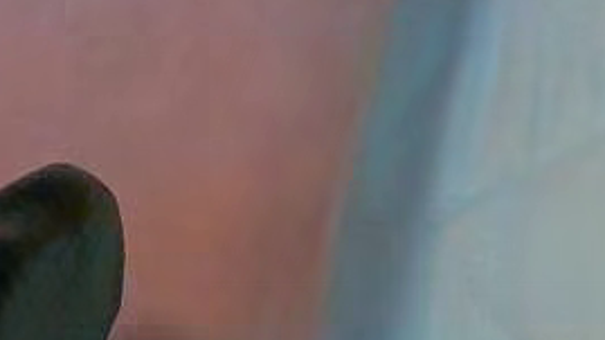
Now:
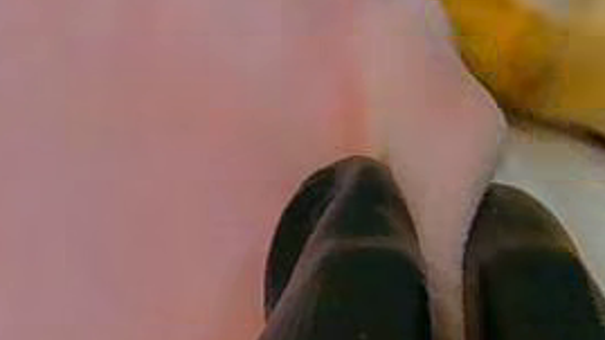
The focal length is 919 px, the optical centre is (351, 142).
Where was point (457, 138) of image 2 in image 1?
moved
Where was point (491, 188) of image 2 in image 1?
on the gripper
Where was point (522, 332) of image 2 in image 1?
on the gripper
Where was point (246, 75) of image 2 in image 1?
out of view
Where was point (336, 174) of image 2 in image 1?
on the gripper
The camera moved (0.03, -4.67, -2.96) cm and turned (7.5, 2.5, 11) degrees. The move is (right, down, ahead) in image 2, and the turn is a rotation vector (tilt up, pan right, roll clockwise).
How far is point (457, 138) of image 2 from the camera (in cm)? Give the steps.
Same point in image 1: it moved, so can't triangulate
Estimated depth ~ 9.5 cm
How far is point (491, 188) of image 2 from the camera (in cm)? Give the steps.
Same point in image 1: it moves with the camera, so can't triangulate
Estimated depth ~ 9.4 cm
